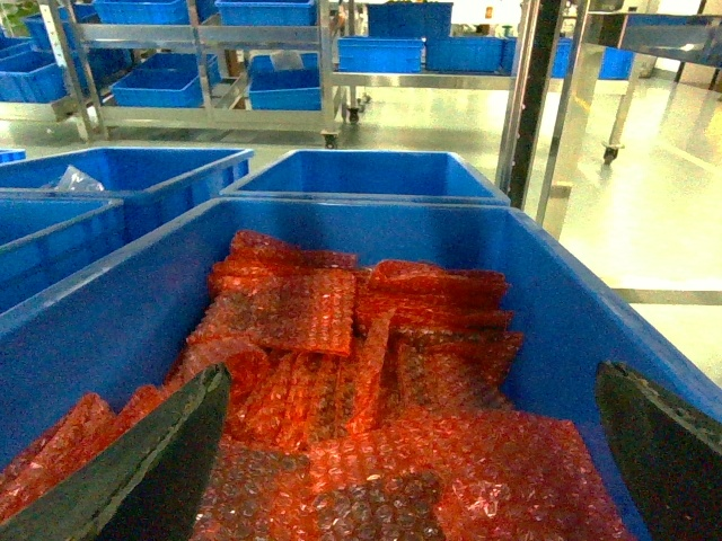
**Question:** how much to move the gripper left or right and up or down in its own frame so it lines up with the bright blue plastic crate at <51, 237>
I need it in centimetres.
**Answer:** 30.2 cm to the left, 10.0 cm down

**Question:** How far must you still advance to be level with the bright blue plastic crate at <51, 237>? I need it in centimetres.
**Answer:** 29.3 cm

